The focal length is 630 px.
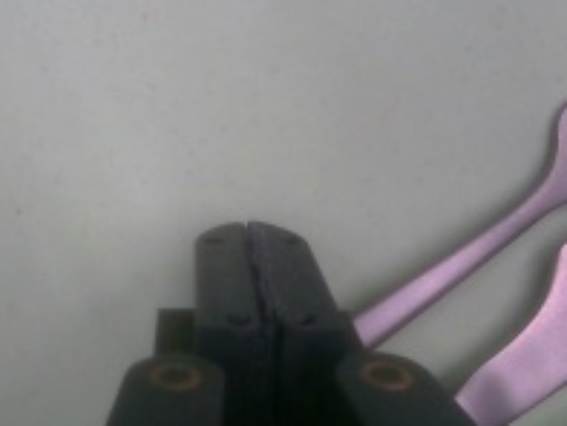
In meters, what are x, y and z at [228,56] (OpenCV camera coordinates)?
(-0.010, -0.029, 0.116)

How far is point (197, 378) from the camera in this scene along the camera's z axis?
0.068 metres

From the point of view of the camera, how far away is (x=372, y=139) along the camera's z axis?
4.71 inches

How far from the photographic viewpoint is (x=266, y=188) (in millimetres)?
116

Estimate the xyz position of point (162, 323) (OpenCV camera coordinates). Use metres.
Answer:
(-0.017, 0.015, 0.083)

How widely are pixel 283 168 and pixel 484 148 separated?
0.124 feet

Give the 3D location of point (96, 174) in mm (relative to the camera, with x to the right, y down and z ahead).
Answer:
(-34, -7, 111)

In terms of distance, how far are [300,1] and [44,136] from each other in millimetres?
53

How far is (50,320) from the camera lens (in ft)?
0.355

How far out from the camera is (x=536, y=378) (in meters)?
0.117

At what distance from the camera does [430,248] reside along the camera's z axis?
0.121 metres

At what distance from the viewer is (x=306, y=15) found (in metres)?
0.118

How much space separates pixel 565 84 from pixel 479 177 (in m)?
0.024

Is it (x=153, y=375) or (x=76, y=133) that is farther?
(x=76, y=133)

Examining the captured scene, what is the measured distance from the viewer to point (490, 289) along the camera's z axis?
0.122 metres

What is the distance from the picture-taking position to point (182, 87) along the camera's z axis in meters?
0.114

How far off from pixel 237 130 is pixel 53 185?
0.035 metres

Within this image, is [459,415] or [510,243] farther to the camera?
[510,243]

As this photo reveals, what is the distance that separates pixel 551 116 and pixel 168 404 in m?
0.095

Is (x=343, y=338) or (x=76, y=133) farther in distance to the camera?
(x=76, y=133)

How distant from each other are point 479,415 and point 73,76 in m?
0.094
